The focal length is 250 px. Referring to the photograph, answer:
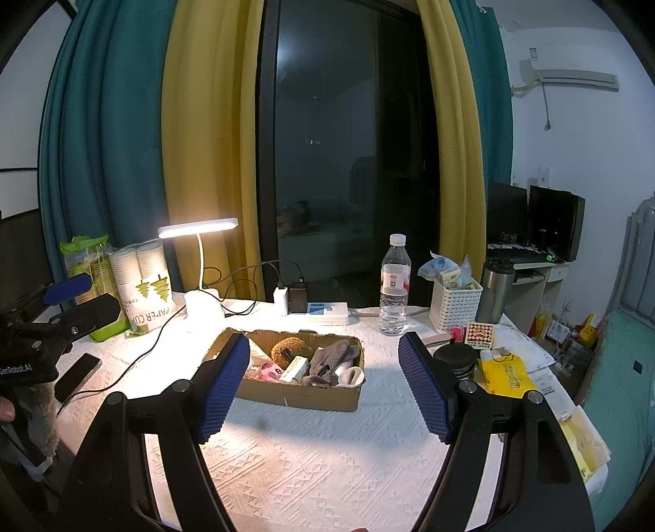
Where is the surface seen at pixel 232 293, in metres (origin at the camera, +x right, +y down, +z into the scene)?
(-0.310, 0.089, 0.816)

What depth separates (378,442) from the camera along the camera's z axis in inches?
11.43

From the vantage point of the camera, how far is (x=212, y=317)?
1.924 ft

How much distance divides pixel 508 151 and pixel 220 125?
162.0 centimetres

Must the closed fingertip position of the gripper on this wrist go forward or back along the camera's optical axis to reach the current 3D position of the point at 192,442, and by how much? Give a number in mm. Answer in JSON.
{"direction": "back", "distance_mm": 77}

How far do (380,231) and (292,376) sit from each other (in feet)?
2.81

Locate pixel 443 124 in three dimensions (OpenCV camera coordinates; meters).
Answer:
(0.500, -0.593, 0.841)

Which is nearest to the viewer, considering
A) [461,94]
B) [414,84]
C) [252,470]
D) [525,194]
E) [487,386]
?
[252,470]

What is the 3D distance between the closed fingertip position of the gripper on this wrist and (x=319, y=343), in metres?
0.33

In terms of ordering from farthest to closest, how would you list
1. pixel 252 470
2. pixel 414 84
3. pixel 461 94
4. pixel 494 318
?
1. pixel 414 84
2. pixel 461 94
3. pixel 494 318
4. pixel 252 470

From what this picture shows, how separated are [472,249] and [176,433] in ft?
3.98

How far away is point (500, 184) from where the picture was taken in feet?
4.02

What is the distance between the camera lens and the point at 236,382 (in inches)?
3.80

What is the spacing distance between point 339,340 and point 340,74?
1.04 meters

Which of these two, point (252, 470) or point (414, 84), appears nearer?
point (252, 470)

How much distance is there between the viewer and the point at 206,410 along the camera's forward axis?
0.225ft

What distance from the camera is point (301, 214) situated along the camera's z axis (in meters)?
0.98

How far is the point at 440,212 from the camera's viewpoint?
3.215ft

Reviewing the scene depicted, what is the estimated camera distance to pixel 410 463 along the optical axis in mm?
250

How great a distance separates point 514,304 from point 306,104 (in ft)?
5.35

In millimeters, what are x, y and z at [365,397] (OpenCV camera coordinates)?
(70, 218, 378)

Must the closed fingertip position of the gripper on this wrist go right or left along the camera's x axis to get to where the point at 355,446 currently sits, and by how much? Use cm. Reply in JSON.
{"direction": "right", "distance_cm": 4.3}

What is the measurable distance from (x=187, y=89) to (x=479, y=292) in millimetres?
914

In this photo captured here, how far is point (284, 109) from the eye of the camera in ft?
2.67

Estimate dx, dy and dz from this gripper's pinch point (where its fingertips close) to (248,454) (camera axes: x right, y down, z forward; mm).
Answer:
(-106, 225, 139)

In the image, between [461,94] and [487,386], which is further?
[461,94]

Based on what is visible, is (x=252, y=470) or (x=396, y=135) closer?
(x=252, y=470)
